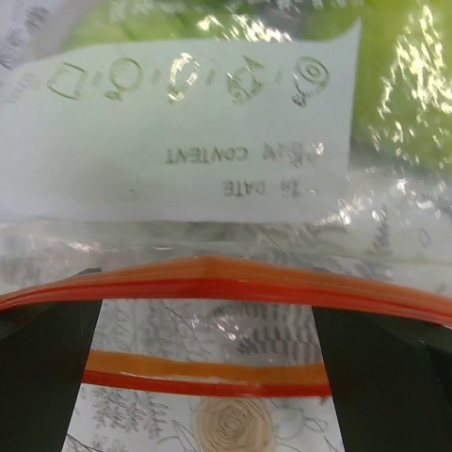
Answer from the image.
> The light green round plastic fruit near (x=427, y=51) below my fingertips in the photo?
no
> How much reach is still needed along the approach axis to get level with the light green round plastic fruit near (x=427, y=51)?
approximately 8.9 cm
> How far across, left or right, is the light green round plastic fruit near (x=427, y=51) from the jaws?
right: 10.1 cm
